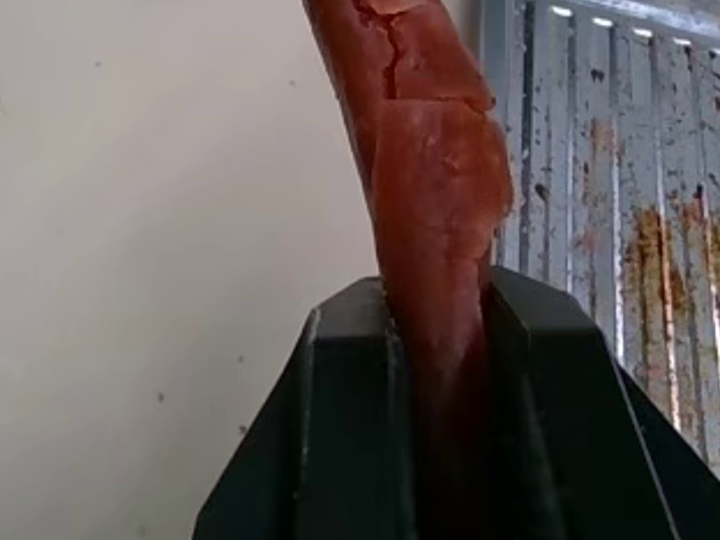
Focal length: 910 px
point-to-point distance the surface at (10, 49)–the sausage at (418, 137) (inches):
6
distance from camera to the surface at (10, 49) (inches):
9
farther of the surface at (165, 268) and the sausage at (418, 137):
surface at (165, 268)
distance from camera to the surface at (86, 51) (inches):
9
depth to the surface at (236, 354) (inches):
8
